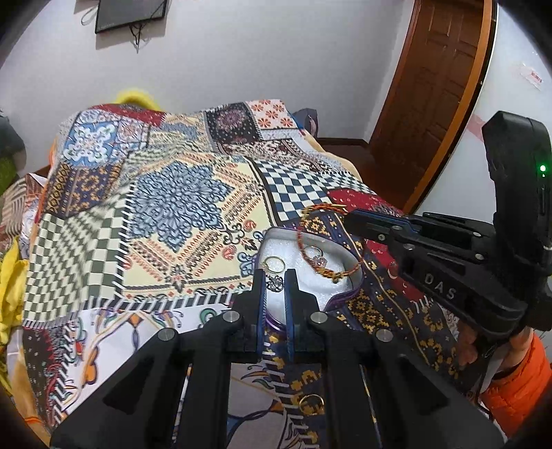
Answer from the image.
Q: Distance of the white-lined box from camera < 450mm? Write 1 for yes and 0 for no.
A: 1
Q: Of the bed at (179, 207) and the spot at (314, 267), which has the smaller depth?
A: The spot at (314, 267), I think.
